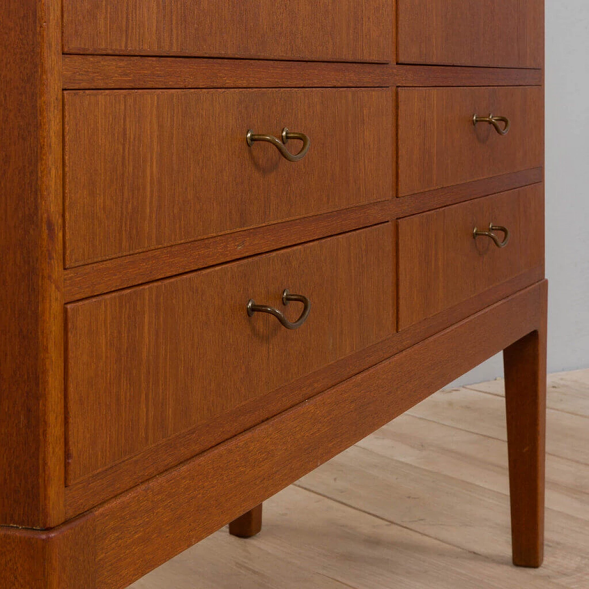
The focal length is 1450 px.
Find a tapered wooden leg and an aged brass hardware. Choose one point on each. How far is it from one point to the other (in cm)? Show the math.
Tapered wooden leg: pixel (528, 444), depth ≈ 228.4 cm
Aged brass hardware: pixel (280, 314), depth ≈ 141.9 cm
Gap in the image plane ≈ 43.9 cm
Depth gap = 228.4 − 141.9 = 86.5 cm
Total distance = √(gap in the image plane² + depth gap²) = √(43.9² + 86.5²) = 97.0 cm
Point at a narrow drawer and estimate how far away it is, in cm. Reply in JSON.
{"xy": [215, 162], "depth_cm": 133.6}
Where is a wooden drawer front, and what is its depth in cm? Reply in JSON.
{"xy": [216, 341], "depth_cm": 136.3}
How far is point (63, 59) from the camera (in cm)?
116.6
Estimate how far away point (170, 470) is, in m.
1.332
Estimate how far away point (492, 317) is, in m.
1.989
